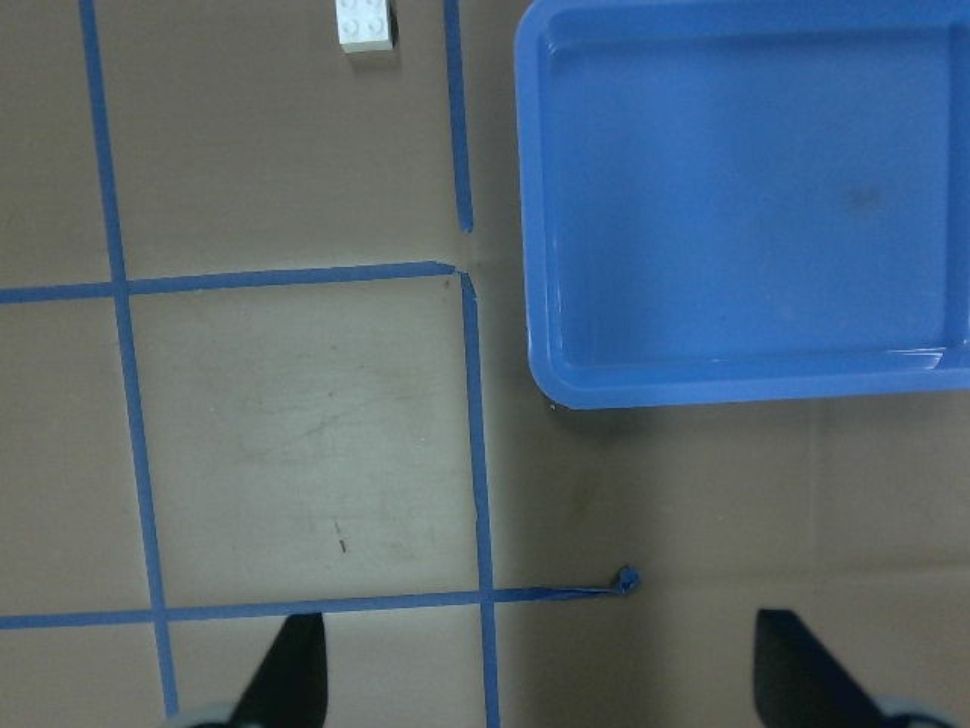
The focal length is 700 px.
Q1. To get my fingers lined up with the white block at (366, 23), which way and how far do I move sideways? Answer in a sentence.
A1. Centering the tool tip on the white block at (366, 23) calls for a sideways translation of 3.7 inches left.

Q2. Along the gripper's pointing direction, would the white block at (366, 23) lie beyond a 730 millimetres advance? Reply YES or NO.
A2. NO

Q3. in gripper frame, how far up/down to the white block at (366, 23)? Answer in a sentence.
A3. For the arm to point straight at the white block at (366, 23), its up/down shift in the tool frame is 9.5 inches up.

